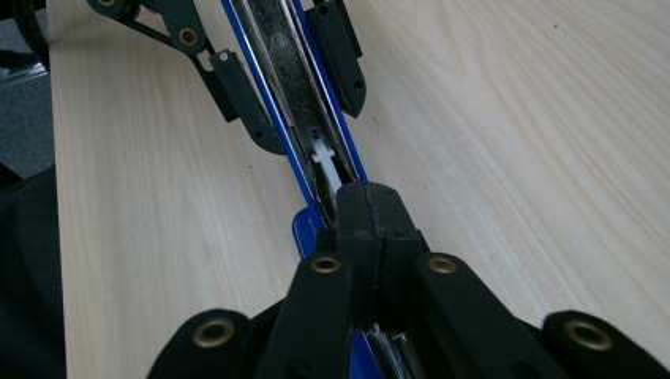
Q1. Estimate how far from the lens the white pusher at x=324, y=158 is. Roughly is fine.
A1. 11 centimetres or so.

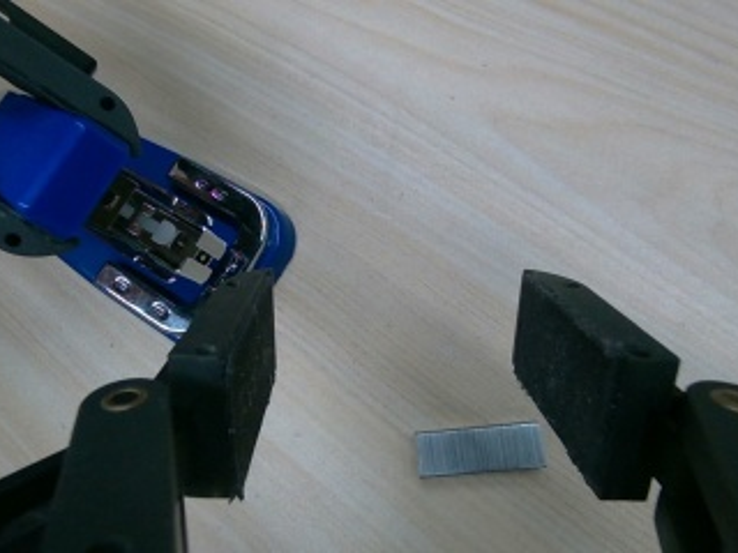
Q2. Estimate how far from the lens the staple strip at x=480, y=450 is. Roughly is fine.
A2. 14 centimetres or so.

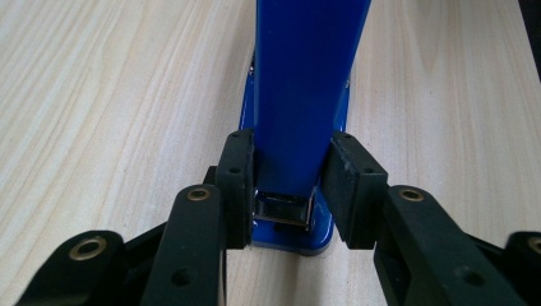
Q3. Estimate how far from the lens the raised blue stapler at x=305, y=82 is. Roughly is fine.
A3. 7 centimetres or so.

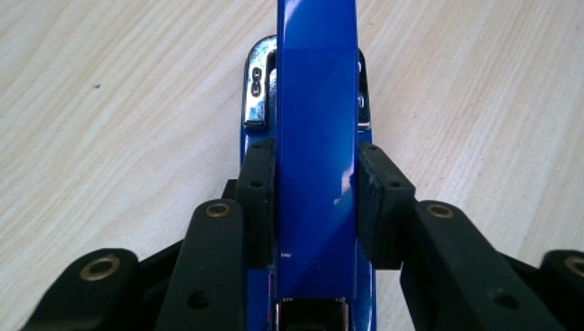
Q4. Estimate how far from the lens the blue stapler at x=317, y=138 is. Roughly is fine.
A4. 9 centimetres or so.

